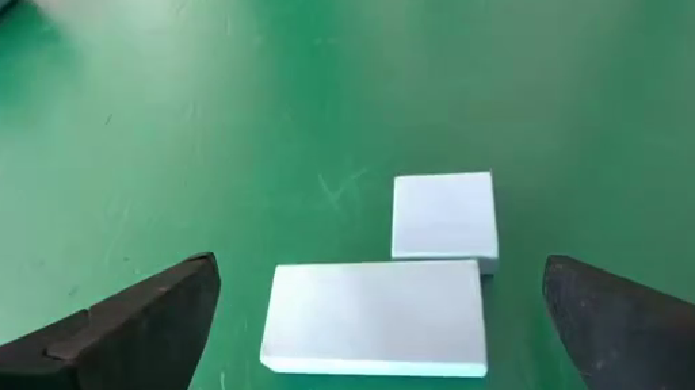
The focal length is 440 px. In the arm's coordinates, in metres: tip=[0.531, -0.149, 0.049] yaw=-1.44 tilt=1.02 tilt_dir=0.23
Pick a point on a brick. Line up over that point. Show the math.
Brick: at (374, 317)
Where the gripper would land: (387, 288)
Error right in the image ≈ -0.003 m
Error up in the image ≈ -0.008 m
Image right, in the arm's axes = (cos(yaw), sin(yaw)) = (cos(-1.44), sin(-1.44)) = (0.130, -0.991)
Image up, in the arm's axes = (-sin(yaw), cos(yaw)) = (0.991, 0.130)
Move = error right × image right + error up × image up = -0.003 × (0.130, -0.991) + (-0.008) × (0.991, 0.130) = (-0.008, 0.002) m
New position = tip + move = (0.531, -0.149) + (-0.008, 0.002) = (0.523, -0.147) m
Length of the move = √((-0.008)² + 0.002²) = 0.008 m
Already lined up (within 0.02 m)? 0.008 < 0.02, so yes
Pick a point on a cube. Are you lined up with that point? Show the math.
Cube: at (445, 214)
Where the gripper would land: (387, 288)
Error right in the image ≈ 0.018 m
Error up in the image ≈ 0.021 m
Image right, in the arm's axes = (cos(yaw), sin(yaw)) = (cos(-1.44), sin(-1.44)) = (0.130, -0.991)
Image up, in the arm's axes = (-sin(yaw), cos(yaw)) = (0.991, 0.130)
Move = error right × image right + error up × image up = 0.018 × (0.130, -0.991) + 0.021 × (0.991, 0.130) = (0.023, -0.015) m
New position = tip + move = (0.531, -0.149) + (0.023, -0.015) = (0.554, -0.164) m
Length of the move = √(0.023² + (-0.015)²) = 0.027 m
Lined up (within 0.02 m)? 0.027 ≥ 0.02, so no
